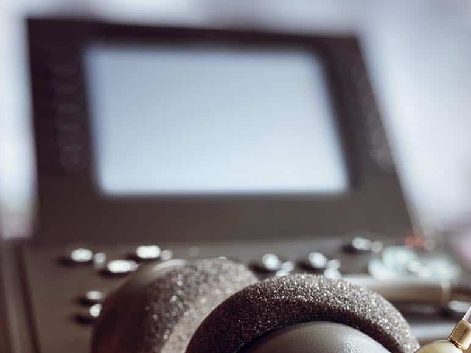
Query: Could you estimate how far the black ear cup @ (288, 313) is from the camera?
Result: Roughly 10.8 inches
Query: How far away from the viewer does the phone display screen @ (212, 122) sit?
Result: Roughly 19.6 inches
